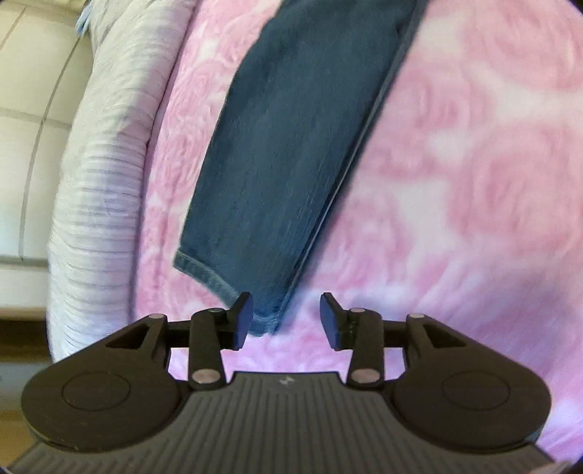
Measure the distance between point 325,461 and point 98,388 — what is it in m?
0.055

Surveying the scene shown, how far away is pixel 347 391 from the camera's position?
5.7cm

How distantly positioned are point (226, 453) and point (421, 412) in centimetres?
4.2

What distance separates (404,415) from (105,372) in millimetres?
75

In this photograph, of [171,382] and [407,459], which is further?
[171,382]

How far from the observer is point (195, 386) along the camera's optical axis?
5.8 cm

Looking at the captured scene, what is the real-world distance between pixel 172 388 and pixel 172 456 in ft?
0.068

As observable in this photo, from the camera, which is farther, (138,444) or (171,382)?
(171,382)

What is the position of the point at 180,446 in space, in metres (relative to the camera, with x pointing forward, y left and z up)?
(0.038, 0.021, -0.040)

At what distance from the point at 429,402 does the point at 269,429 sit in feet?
0.120

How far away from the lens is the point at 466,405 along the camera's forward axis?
4.4 centimetres

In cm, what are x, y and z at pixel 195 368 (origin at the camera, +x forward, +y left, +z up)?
(6.6, 2.5, -3.5)

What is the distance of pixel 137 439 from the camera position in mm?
37

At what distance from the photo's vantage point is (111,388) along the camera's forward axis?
4.9 cm

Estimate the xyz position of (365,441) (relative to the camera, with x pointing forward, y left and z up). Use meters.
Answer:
(0.041, -0.015, -0.040)

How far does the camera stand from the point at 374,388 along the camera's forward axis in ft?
0.191

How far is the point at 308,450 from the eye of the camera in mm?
40

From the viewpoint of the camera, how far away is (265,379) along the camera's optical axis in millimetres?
63

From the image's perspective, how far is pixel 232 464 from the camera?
3.6 centimetres

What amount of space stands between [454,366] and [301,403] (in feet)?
0.141
